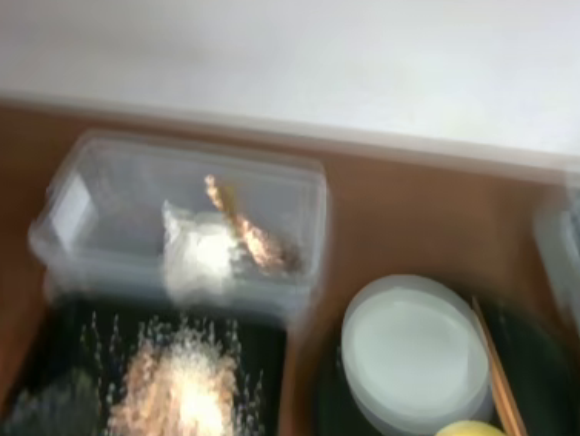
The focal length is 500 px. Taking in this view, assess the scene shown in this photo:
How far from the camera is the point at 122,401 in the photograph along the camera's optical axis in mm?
563

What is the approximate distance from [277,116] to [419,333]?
17.06 inches

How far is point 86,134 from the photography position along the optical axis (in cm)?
83.0

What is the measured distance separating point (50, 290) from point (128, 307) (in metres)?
0.101

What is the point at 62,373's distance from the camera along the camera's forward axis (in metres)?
0.579

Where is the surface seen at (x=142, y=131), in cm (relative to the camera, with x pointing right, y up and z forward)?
(-23.8, 14.1, 84.6)

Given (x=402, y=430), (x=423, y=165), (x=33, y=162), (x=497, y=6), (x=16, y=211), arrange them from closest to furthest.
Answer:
(x=402, y=430) < (x=497, y=6) < (x=16, y=211) < (x=33, y=162) < (x=423, y=165)

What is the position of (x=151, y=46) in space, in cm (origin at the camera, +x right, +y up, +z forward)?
(-20.5, 25.7, 77.7)

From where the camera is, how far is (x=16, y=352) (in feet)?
1.957

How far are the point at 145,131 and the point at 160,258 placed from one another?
0.262 m

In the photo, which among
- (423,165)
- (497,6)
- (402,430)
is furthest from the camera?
(423,165)

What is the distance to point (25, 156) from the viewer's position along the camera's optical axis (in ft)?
2.591

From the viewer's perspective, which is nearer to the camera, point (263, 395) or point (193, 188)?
point (263, 395)

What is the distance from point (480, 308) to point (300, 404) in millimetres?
283

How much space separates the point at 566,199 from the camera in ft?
2.320

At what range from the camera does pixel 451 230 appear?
30.03 inches

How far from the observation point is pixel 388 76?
0.777m

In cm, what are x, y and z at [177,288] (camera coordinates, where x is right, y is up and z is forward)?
(-13.7, -8.8, 63.8)

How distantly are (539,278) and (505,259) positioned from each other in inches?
2.21

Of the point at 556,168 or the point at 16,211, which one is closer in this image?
the point at 16,211

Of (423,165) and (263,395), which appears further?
(423,165)

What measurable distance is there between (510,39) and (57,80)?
707mm

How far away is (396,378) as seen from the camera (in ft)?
1.968
